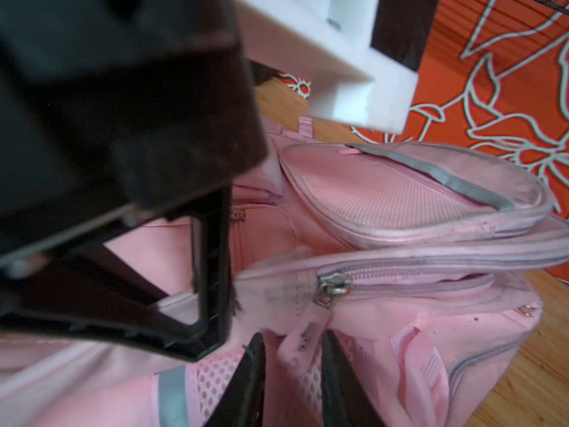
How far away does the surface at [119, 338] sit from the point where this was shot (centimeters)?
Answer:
7.3 centimeters
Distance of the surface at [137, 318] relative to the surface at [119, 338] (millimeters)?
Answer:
6 millimeters
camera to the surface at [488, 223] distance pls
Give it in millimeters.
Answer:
121 millimeters
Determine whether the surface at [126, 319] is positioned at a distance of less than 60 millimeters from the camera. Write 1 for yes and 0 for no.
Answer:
0
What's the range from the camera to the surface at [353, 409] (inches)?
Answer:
2.4 inches
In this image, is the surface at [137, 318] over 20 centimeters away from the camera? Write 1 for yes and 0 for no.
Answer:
0
